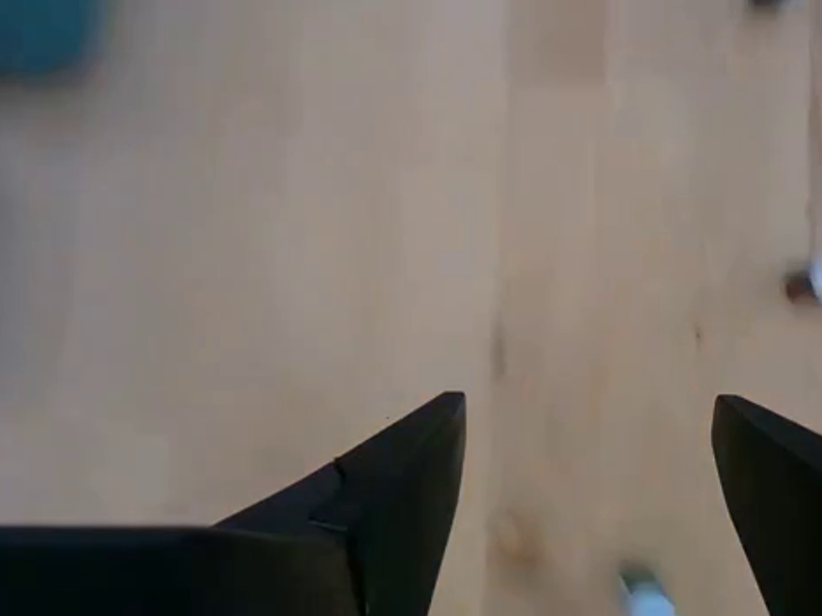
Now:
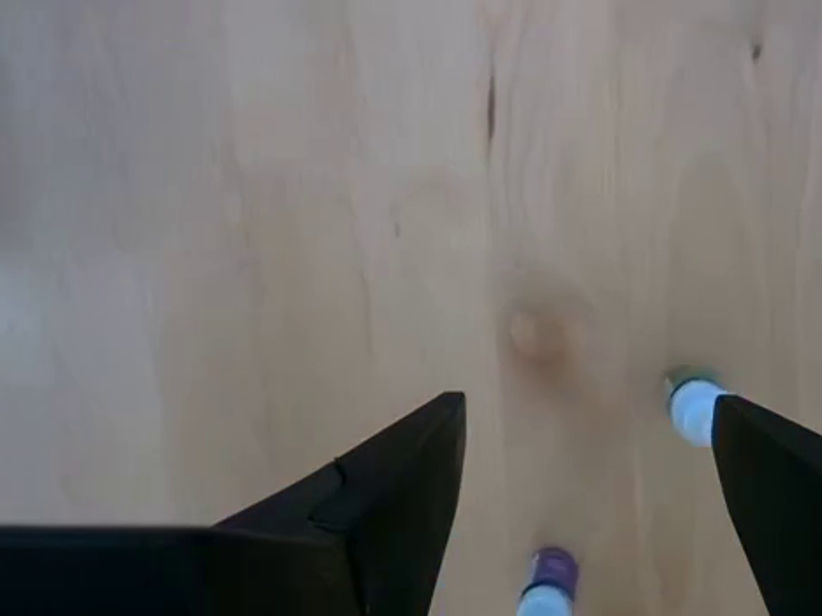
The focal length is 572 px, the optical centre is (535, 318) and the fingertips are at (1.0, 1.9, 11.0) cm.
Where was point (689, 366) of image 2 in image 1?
[637, 563]
